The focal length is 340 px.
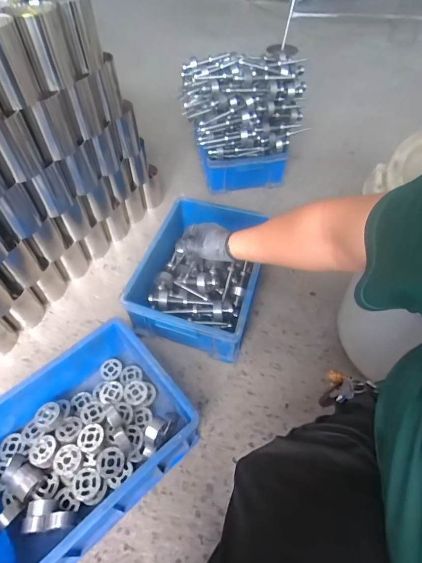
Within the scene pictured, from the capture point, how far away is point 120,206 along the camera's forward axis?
101.5cm

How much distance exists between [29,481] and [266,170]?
3.456 ft

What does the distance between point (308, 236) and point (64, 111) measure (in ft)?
1.855

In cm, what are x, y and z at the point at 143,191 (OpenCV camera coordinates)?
(-22.2, -29.9, 106.8)

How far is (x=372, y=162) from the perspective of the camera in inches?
52.23

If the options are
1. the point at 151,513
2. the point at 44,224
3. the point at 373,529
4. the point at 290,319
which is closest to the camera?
the point at 373,529

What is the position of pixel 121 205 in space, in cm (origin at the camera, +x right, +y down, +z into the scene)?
(-28.0, -24.1, 101.6)

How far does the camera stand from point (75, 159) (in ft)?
2.465

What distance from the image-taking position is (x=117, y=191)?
96.3cm

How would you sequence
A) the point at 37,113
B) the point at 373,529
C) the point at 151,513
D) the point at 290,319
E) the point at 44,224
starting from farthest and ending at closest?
1. the point at 290,319
2. the point at 44,224
3. the point at 151,513
4. the point at 37,113
5. the point at 373,529

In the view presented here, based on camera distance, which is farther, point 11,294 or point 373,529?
point 11,294

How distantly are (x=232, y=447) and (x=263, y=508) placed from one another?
429 mm

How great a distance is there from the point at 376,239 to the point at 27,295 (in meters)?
0.821

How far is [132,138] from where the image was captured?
0.916 metres

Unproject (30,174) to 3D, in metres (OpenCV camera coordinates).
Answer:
(-0.382, -0.229, 0.680)

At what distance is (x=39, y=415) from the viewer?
0.721 meters

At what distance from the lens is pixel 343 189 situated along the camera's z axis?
117.4 centimetres

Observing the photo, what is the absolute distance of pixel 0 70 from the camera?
53.3 cm

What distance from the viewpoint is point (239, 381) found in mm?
831

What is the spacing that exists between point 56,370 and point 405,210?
690mm

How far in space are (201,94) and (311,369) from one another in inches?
33.29

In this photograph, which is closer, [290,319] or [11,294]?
[11,294]

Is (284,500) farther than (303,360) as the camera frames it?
No
